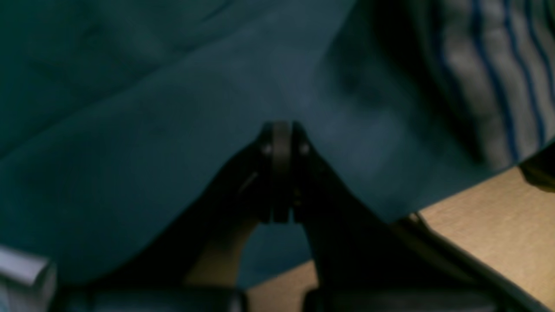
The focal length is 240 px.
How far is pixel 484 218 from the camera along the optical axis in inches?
35.81

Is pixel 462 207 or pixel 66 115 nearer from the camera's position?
pixel 66 115

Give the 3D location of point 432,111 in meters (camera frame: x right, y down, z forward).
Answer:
(0.096, -0.030, 0.151)

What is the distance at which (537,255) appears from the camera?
3.019 feet

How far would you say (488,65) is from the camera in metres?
0.139

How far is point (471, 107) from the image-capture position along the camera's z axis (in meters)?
0.144

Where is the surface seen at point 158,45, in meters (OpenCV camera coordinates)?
(-0.081, -0.074, 0.153)

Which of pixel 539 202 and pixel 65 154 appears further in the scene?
pixel 539 202

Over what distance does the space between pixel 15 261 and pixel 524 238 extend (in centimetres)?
139.8

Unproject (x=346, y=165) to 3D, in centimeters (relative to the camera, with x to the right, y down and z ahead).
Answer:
(4.3, 0.5, 15.7)

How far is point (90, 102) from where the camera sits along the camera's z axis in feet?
0.523

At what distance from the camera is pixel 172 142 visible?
6.31 inches

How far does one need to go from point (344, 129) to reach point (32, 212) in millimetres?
235

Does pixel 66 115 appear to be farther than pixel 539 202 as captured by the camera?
No

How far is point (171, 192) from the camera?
0.165 meters

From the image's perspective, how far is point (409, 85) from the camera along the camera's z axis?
0.150 metres

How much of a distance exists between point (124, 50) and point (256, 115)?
9.7 cm

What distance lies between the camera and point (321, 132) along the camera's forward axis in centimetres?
15.5

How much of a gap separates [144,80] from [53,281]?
168 millimetres

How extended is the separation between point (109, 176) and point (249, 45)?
0.133 meters

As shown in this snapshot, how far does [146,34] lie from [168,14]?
0.76 inches
